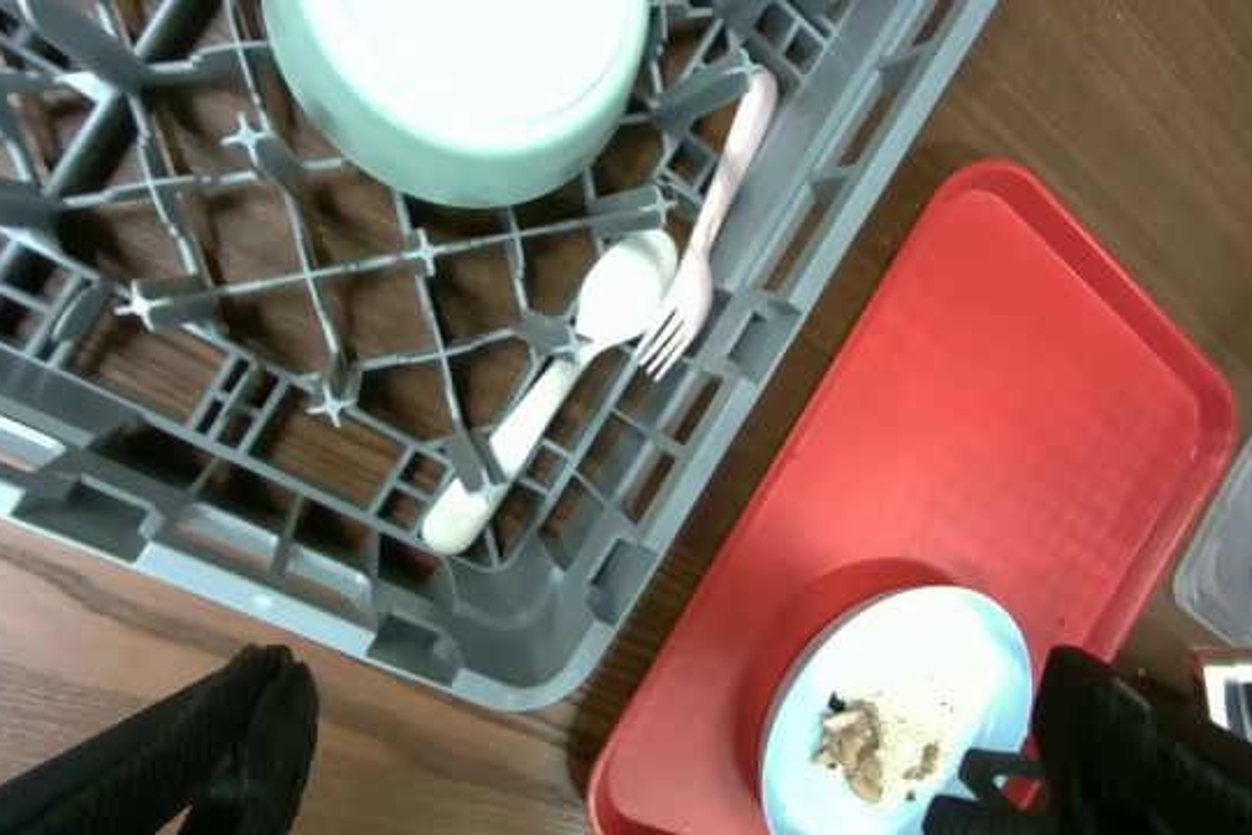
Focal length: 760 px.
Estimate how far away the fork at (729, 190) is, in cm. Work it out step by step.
True span ~ 13.7 cm
Edge pixels: (654, 379), (774, 79)
Span in the image = sqrt((774 - 654)**2 + (379 - 79)**2) = 323 px
Distance from the camera = focal length * true span / span in the image = 760 * 13.7 / 323 = 32.2 cm
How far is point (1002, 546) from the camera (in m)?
0.447
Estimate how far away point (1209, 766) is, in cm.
6.5
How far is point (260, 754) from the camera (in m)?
0.084
